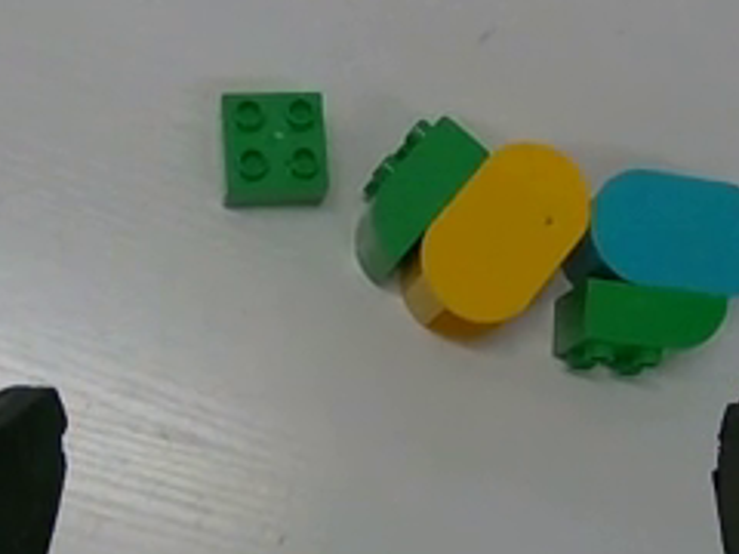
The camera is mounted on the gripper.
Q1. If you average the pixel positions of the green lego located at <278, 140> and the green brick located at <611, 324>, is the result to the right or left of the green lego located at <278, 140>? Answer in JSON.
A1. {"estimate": "right"}

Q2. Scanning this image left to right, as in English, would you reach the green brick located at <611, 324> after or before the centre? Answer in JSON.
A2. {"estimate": "after"}

